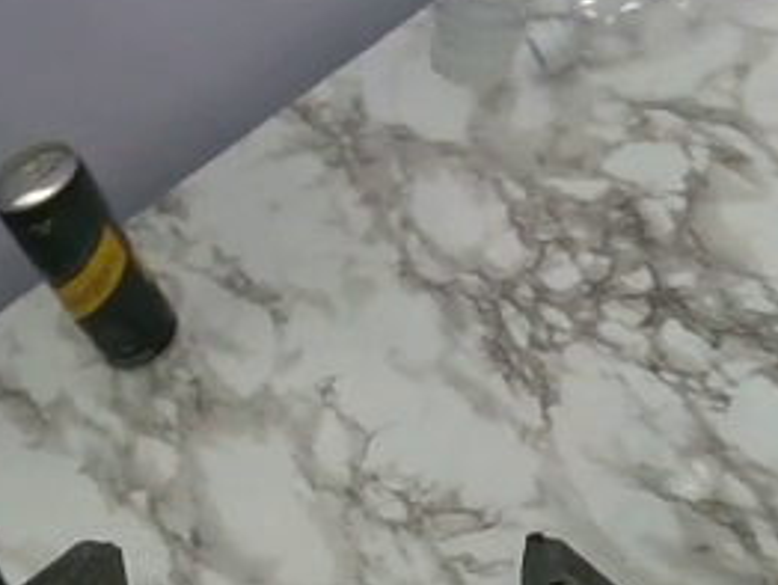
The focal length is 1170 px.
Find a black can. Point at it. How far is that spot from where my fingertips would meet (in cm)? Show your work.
Where the fingertips would meet: at (319, 567), depth ≈ 14.9 cm
Black can: at (46, 197), depth ≈ 62.8 cm
Ahead = object depth - fingertip depth = 62.8 - 14.9 = 47.9 cm
Right of the fingertips ≈ -16.7 cm
Down from the fingertips ≈ -13.6 cm
Distance = √(ahead² + right² + down²) = √(47.9² + (-16.7)² + (-13.6)²) = 52.5 cm
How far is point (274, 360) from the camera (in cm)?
70.9
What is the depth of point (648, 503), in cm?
57.0
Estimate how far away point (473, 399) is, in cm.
64.2
